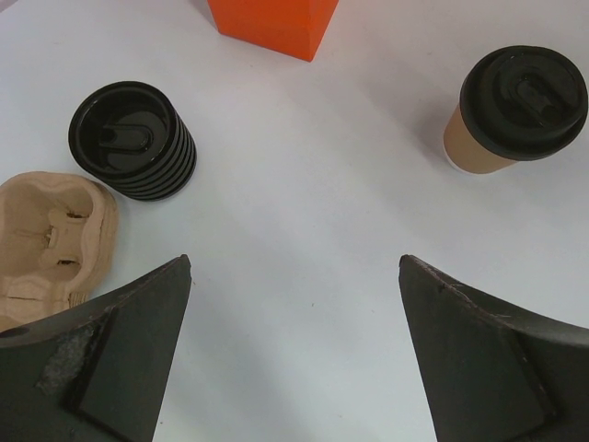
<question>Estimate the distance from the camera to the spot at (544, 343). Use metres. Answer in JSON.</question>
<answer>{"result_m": 0.063}</answer>
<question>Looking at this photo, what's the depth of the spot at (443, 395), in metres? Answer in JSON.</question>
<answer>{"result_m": 0.107}</answer>
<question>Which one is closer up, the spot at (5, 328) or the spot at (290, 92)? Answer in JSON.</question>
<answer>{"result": "spot at (5, 328)"}</answer>
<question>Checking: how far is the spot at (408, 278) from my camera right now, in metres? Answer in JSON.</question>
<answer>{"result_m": 0.139}</answer>
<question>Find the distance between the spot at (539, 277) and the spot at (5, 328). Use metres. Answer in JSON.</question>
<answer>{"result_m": 0.458}</answer>
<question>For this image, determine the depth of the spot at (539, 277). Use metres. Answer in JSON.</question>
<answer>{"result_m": 0.327}</answer>
